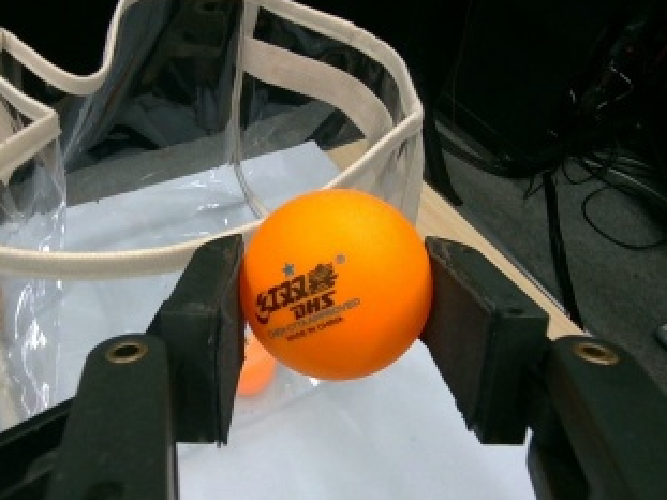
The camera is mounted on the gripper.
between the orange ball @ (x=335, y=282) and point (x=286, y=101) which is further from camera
point (x=286, y=101)
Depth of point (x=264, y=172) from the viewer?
about 490 millimetres
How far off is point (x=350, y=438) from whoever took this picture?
about 322 millimetres
